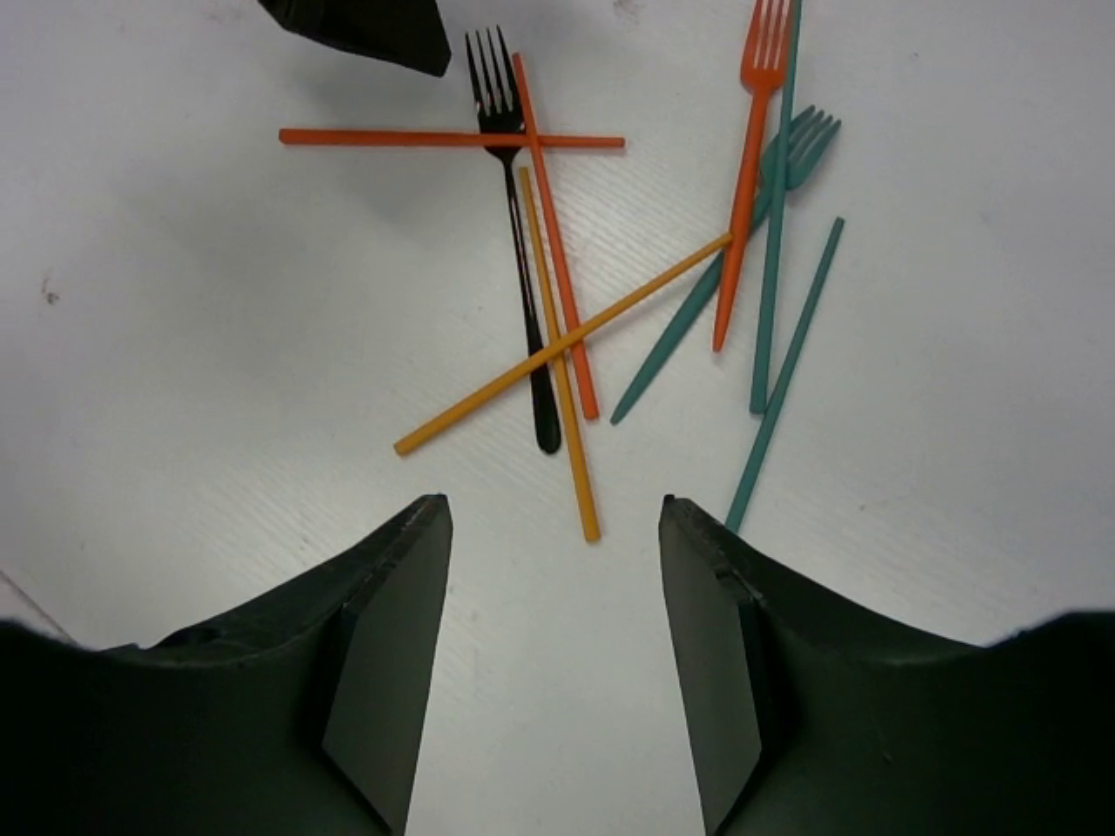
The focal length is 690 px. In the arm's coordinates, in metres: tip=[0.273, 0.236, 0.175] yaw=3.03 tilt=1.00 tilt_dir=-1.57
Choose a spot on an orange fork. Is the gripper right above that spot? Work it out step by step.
Orange fork: pixel (769, 35)
Where the gripper would land: (620, 509)
Error right in the image ≈ 0.075 m
Error up in the image ≈ 0.226 m
Image right, in the arm's axes = (cos(yaw), sin(yaw)) = (cos(3.03), sin(3.03)) = (-0.994, 0.111)
Image up, in the arm's axes = (-sin(yaw), cos(yaw)) = (-0.111, -0.994)
Move = error right · image right + error up · image up = 0.075 · (-0.994, 0.111) + 0.226 · (-0.111, -0.994) = (-0.100, -0.216) m
Goal = tip + move = (0.273, 0.236) + (-0.100, -0.216) = (0.173, 0.020) m
Distance to move = √((-0.100)² + (-0.216)²) = 0.238 m
Lined up (within 0.02 m)? 0.238 ≥ 0.02, so no
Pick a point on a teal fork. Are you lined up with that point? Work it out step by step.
Teal fork: pixel (814, 129)
Where the gripper would land: (620, 509)
Error right in the image ≈ 0.093 m
Error up in the image ≈ 0.174 m
Image right, in the arm's axes = (cos(yaw), sin(yaw)) = (cos(3.03), sin(3.03)) = (-0.994, 0.111)
Image up, in the arm's axes = (-sin(yaw), cos(yaw)) = (-0.111, -0.994)
Move = error right · image right + error up · image up = 0.093 · (-0.994, 0.111) + 0.174 · (-0.111, -0.994) = (-0.112, -0.163) m
Goal = tip + move = (0.273, 0.236) + (-0.112, -0.163) = (0.161, 0.073) m
Distance to move = √((-0.112)² + (-0.163)²) = 0.198 m
Lined up (within 0.02 m)? 0.198 ≥ 0.02, so no
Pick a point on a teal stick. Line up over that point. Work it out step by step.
Teal stick: pixel (750, 478)
Where the gripper would land: (620, 509)
Error right in the image ≈ 0.058 m
Error up in the image ≈ 0.014 m
Image right, in the arm's axes = (cos(yaw), sin(yaw)) = (cos(3.03), sin(3.03)) = (-0.994, 0.111)
Image up, in the arm's axes = (-sin(yaw), cos(yaw)) = (-0.111, -0.994)
Move = error right · image right + error up · image up = 0.058 · (-0.994, 0.111) + 0.014 · (-0.111, -0.994) = (-0.059, -0.007) m
Goal = tip + move = (0.273, 0.236) + (-0.059, -0.007) = (0.214, 0.229) m
Distance to move = √((-0.059)² + (-0.007)²) = 0.059 m
Lined up to begin with (within 0.02 m)? 0.059 ≥ 0.02, so no
